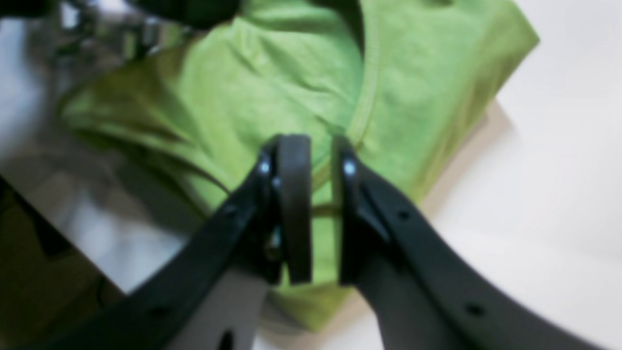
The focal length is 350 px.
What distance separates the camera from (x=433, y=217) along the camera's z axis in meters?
0.21

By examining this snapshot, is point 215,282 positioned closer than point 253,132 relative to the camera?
Yes

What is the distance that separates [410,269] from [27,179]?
23.9 centimetres

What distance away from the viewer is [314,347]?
0.19m

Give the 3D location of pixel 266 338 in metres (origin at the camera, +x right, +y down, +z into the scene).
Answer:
(-0.024, 0.090, 0.191)

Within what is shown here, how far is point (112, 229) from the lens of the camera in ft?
0.67

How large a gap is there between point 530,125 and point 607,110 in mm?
60

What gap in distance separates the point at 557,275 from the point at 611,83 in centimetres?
14.8

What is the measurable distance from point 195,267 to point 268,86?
157mm

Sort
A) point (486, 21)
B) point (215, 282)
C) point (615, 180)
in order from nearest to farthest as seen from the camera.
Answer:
1. point (215, 282)
2. point (486, 21)
3. point (615, 180)

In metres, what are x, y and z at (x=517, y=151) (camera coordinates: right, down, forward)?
(0.136, -0.015, 0.230)

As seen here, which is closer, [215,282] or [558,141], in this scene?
[215,282]

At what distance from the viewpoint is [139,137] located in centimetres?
19.0

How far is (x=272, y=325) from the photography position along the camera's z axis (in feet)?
0.63

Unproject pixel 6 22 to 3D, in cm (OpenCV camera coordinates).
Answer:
(-20.5, -10.2, 24.3)

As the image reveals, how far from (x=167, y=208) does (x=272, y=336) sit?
0.315ft

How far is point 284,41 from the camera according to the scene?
0.695 feet

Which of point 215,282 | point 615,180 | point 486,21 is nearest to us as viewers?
point 215,282

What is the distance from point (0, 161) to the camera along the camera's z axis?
0.707 ft

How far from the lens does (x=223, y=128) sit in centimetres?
19.7

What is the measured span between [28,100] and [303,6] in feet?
0.60

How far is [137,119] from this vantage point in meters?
0.19
